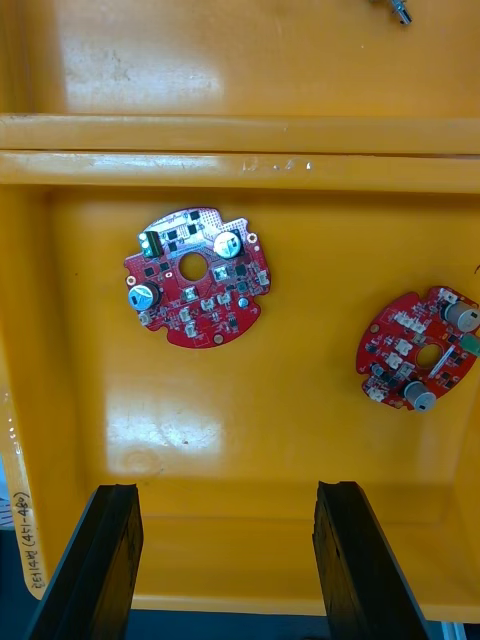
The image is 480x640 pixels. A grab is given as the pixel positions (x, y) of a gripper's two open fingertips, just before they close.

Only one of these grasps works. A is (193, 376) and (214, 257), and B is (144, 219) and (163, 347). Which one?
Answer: B

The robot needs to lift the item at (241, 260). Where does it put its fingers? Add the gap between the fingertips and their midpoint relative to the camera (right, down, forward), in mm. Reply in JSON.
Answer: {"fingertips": [[141, 329], [267, 310]], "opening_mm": 89, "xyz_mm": [-19, 7, 271]}

